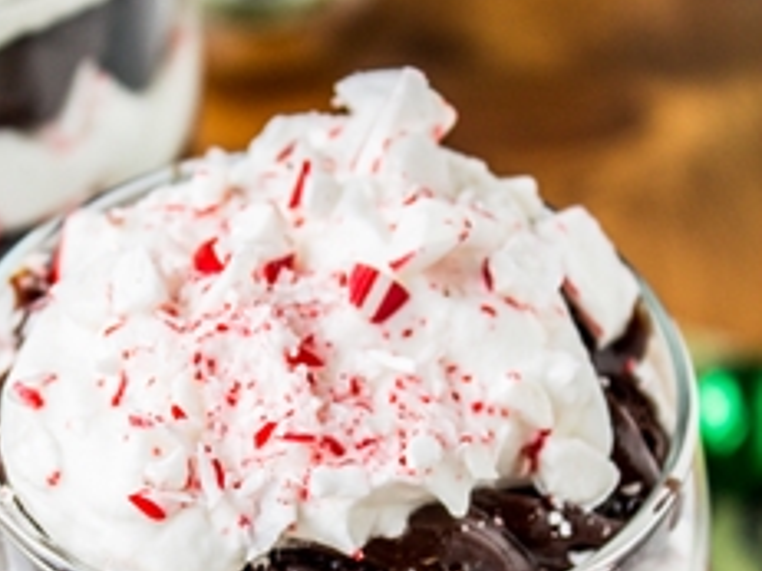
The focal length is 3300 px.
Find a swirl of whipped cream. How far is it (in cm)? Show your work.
Location: (311, 348)
Opposite edges: (1, 447), (608, 249)
Size in the image = sqrt((608 - 1)^2 + (447 - 249)^2) = 638 px
Actual size ≈ 7.1 cm
Distance from the camera = focal length * actual size / size in the image = 3300 * 7.1 / 638 = 36.7 cm
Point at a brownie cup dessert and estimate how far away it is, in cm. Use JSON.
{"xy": [324, 559], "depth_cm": 35.8}
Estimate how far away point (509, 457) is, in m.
0.37
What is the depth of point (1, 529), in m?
0.37
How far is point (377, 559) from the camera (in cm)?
35.8
